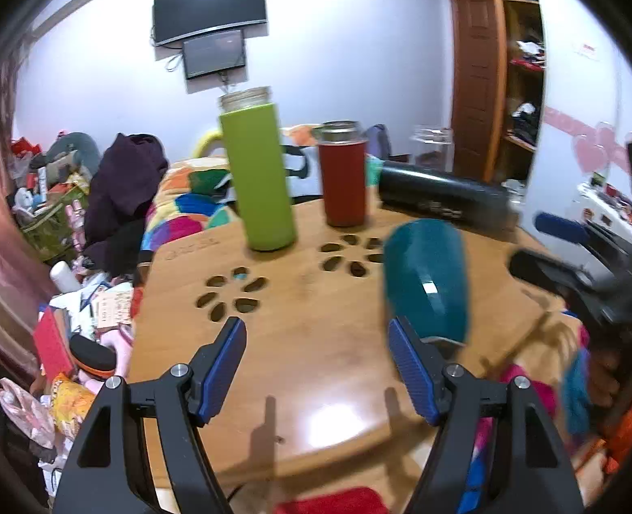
Q: Which one is more distant from the lens: the spot at (287, 338) or the spot at (250, 383)?
A: the spot at (287, 338)
Q: I'd like the distance from the camera to the spot at (187, 254).
A: 31.0 centimetres
Q: Determine the distance from the spot at (287, 338) to the spot at (152, 292).
A: 18.6 centimetres
Q: Compute the depth difference, the spot at (373, 98) minus the spot at (266, 247).
A: 142.7 centimetres
